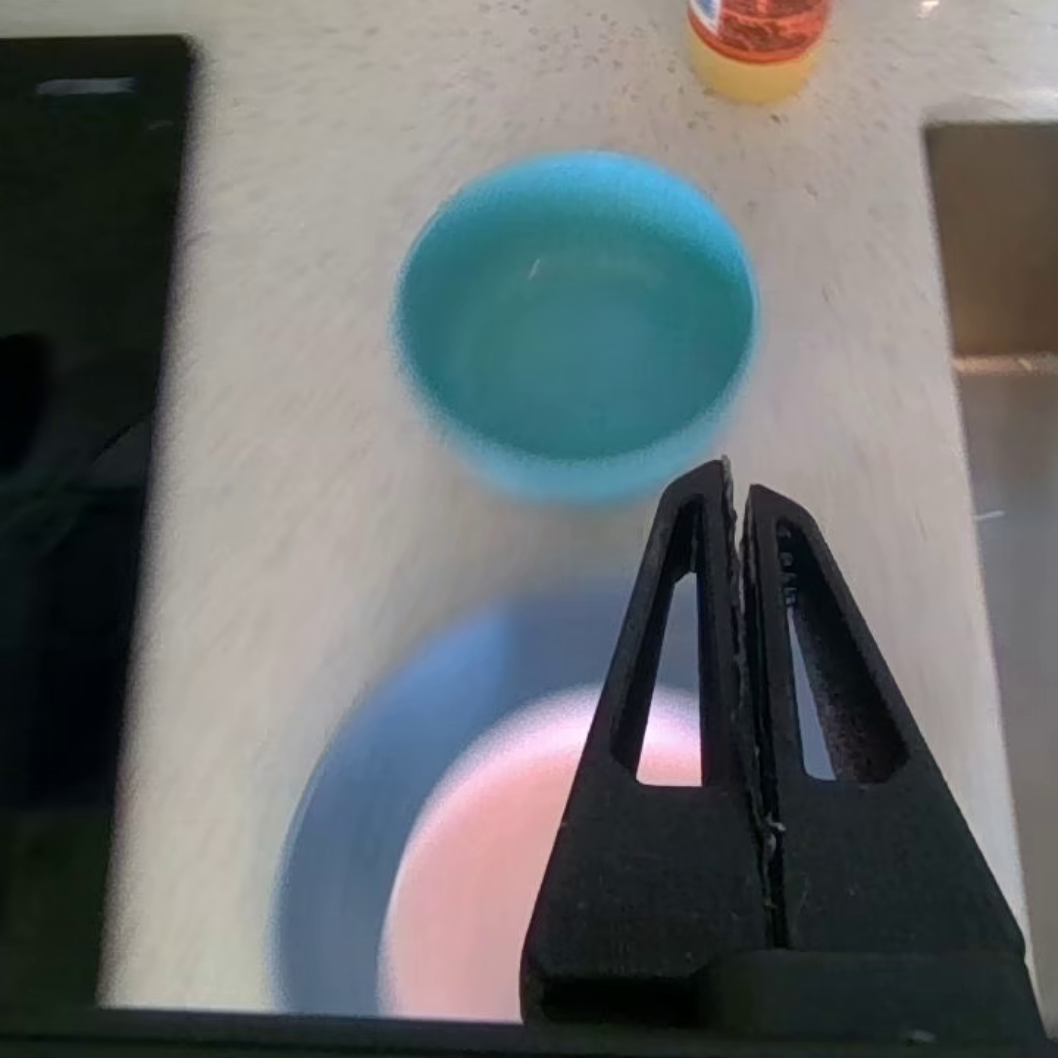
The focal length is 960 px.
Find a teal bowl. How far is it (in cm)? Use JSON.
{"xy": [578, 291], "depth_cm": 31.2}
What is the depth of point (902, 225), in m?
0.342
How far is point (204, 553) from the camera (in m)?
0.287
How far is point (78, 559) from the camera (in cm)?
28.9
